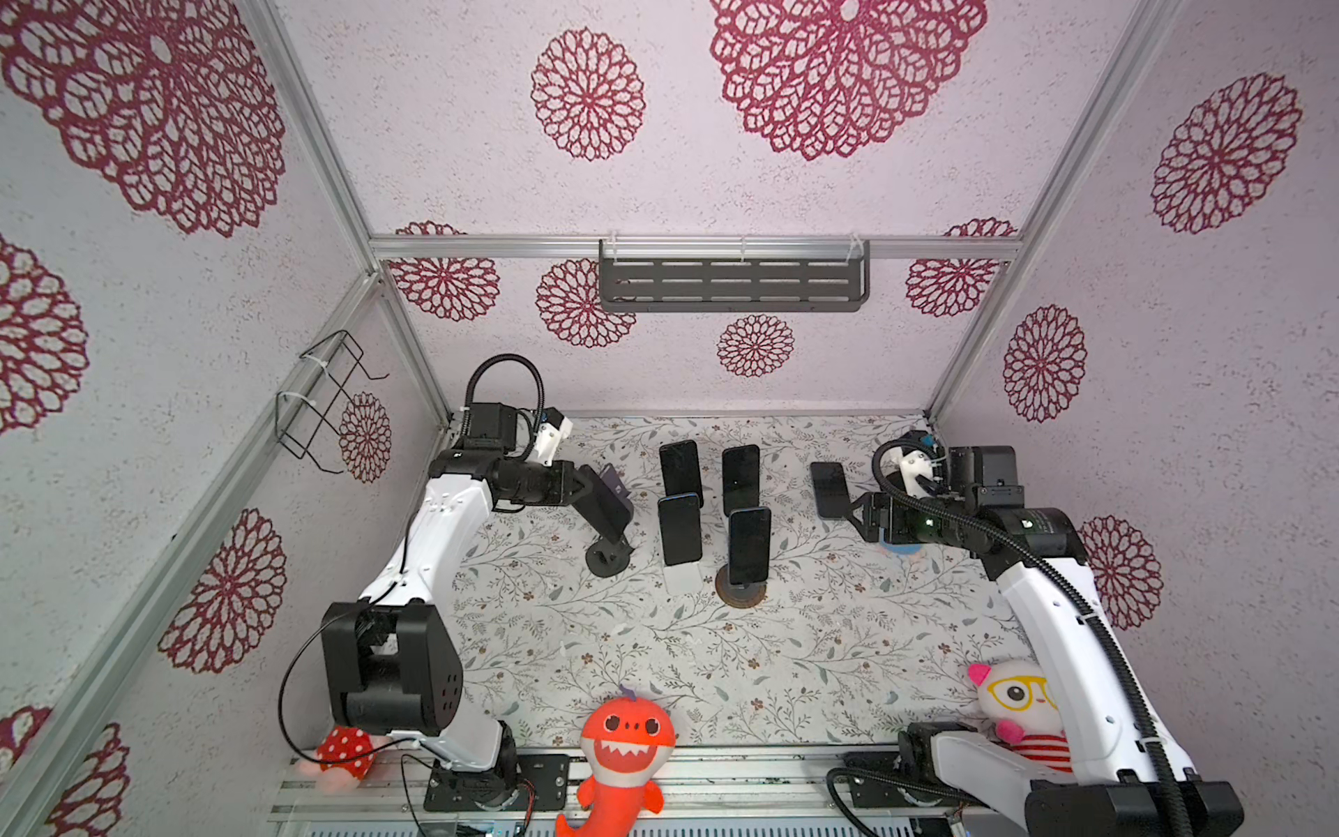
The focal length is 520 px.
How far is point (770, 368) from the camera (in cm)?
120.2
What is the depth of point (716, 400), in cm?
125.9
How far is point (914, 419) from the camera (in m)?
1.239
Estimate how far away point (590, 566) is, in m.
0.985
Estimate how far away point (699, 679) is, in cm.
85.5
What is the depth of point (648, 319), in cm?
109.5
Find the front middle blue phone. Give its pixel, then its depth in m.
(680, 515), 0.880 m
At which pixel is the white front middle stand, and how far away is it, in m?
(684, 579), 0.958 m
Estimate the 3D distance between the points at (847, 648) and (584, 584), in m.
0.477
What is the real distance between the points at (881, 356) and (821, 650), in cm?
66.6
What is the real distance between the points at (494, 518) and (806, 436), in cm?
71.0
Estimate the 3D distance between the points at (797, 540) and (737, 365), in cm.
42.6
